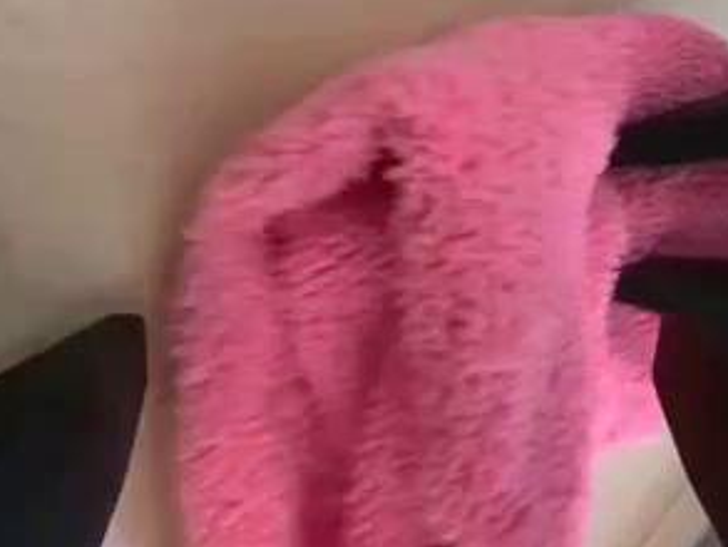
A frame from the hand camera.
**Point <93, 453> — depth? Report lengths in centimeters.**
~9.6 centimeters

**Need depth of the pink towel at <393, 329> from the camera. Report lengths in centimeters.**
~11.4 centimeters

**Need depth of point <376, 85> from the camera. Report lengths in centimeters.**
~10.5 centimeters

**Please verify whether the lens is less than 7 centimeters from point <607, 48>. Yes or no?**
no

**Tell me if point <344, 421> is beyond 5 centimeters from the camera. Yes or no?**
yes

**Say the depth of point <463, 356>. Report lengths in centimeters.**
~11.0 centimeters

